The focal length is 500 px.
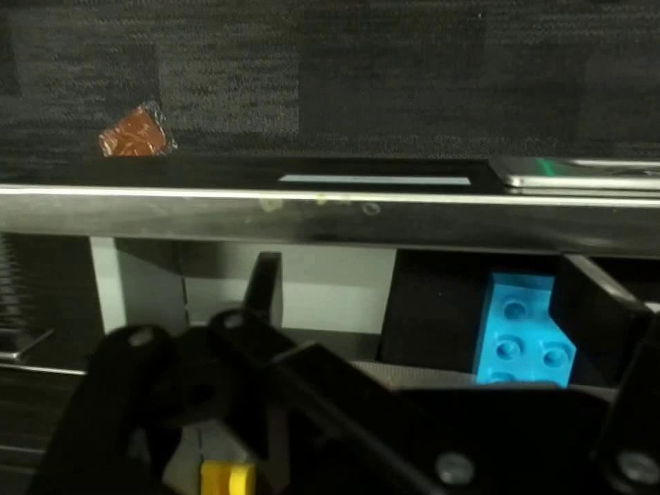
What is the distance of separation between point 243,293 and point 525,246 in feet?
0.491

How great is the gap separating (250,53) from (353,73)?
229 millimetres

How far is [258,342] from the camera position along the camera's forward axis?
10.6 cm

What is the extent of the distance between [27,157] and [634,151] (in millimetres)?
1413

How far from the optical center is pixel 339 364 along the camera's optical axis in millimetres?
92

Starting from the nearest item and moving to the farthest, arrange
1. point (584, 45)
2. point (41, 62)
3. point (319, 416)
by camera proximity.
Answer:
1. point (319, 416)
2. point (584, 45)
3. point (41, 62)

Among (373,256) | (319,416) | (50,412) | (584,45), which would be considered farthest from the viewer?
(584,45)

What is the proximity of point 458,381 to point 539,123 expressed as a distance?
989 millimetres

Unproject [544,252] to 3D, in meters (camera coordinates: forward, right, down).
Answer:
(0.158, 0.067, 0.002)

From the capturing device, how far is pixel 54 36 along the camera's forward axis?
3.812 ft

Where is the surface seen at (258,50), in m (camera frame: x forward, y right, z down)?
(1.102, -0.157, -0.430)

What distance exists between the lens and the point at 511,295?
0.639 ft

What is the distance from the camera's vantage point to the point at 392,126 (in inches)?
44.04

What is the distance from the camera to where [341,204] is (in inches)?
6.24

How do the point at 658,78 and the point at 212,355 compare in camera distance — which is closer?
the point at 212,355

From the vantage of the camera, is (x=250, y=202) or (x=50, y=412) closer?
(x=250, y=202)

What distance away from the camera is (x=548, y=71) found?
3.417 feet

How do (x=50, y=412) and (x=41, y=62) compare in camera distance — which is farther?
(x=41, y=62)

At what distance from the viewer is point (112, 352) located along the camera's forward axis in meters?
0.100

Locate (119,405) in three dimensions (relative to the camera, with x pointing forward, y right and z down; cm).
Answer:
(8.6, -3.6, 2.7)

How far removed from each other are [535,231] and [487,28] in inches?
39.93

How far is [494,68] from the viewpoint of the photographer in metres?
1.054

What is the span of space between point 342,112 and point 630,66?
591mm
